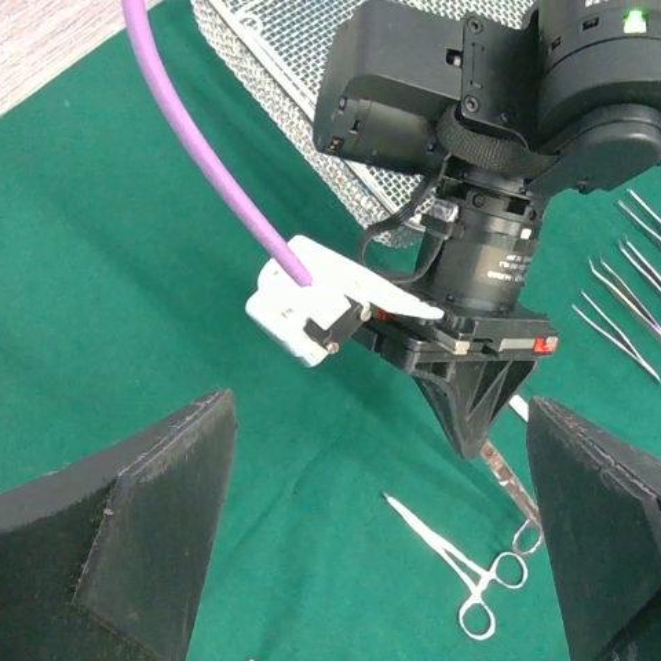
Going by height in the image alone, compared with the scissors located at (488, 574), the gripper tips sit higher.
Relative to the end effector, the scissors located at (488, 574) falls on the right.
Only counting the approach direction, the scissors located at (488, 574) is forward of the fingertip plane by 60 mm.
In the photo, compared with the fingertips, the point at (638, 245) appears higher.
